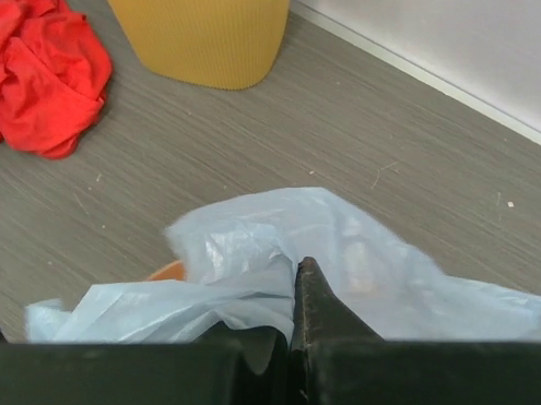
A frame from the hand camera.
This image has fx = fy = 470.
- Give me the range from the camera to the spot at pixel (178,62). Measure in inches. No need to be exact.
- about 25 in
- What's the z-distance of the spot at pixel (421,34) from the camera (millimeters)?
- about 642 mm
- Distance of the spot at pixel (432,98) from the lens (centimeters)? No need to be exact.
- about 66 cm
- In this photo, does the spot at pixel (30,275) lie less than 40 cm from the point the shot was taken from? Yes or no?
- no
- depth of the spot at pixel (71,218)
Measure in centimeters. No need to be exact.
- about 60 cm
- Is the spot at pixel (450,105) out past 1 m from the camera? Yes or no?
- no
